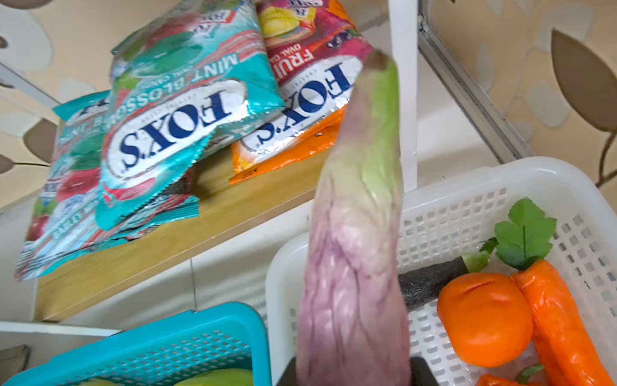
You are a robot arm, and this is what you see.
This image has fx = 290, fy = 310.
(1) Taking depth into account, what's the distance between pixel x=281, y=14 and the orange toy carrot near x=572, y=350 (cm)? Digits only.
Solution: 32.2
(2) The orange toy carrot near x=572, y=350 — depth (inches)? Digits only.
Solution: 7.1
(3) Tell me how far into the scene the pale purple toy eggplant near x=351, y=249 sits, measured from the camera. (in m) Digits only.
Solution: 0.069
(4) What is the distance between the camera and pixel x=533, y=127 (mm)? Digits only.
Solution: 334
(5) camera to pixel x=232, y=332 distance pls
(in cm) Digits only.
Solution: 26.4
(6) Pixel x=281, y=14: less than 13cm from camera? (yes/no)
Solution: no
